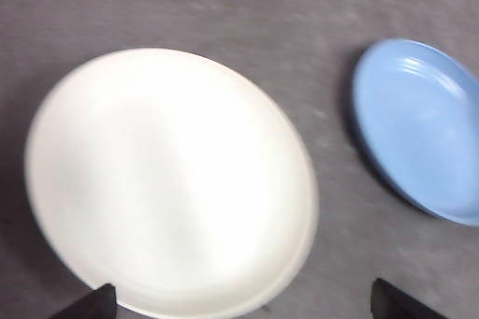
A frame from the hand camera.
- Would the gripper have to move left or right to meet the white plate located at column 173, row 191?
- Left.
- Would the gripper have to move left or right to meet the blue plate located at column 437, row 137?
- Right.
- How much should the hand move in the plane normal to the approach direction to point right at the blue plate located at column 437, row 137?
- 203 mm to the right, 34 mm down.
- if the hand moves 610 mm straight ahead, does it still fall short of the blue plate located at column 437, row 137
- No.
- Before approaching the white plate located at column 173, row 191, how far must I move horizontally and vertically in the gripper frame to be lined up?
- 55 mm to the left, 40 mm down.
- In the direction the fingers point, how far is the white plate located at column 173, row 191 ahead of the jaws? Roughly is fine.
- Approximately 191 mm.
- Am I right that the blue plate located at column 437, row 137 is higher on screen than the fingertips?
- Yes.
